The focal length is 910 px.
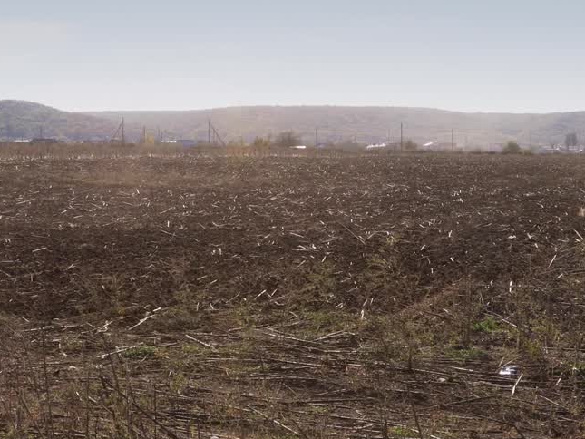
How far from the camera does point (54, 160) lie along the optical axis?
172 feet

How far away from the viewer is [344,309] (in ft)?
39.1

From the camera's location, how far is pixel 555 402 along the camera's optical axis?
25.5 feet

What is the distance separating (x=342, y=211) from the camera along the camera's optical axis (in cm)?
2363

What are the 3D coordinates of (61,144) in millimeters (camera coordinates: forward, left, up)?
(75388, 19275, 6231)

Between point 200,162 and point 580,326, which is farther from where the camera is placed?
point 200,162

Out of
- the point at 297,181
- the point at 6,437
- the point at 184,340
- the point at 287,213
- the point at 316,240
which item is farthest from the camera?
the point at 297,181

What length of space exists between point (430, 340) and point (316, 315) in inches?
74.1

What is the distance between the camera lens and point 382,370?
8956mm

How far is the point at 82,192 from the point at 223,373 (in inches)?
799

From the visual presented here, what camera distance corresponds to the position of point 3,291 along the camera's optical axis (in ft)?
42.6

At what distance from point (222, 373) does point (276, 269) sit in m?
5.90

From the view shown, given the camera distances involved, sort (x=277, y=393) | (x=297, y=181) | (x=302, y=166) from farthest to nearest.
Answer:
1. (x=302, y=166)
2. (x=297, y=181)
3. (x=277, y=393)

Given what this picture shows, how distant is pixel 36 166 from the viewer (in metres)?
44.2

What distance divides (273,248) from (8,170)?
84.5 feet

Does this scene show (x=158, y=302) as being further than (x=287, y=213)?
No

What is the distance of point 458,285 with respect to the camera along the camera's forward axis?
13.3 metres

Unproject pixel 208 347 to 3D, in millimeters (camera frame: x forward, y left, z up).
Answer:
(9904, 922, -1401)

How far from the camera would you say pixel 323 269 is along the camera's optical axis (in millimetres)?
14631

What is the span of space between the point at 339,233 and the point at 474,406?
37.1 feet

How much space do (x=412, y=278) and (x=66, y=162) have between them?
3754 cm

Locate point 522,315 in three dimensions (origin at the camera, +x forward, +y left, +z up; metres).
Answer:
(11.11, -2.79, -1.16)
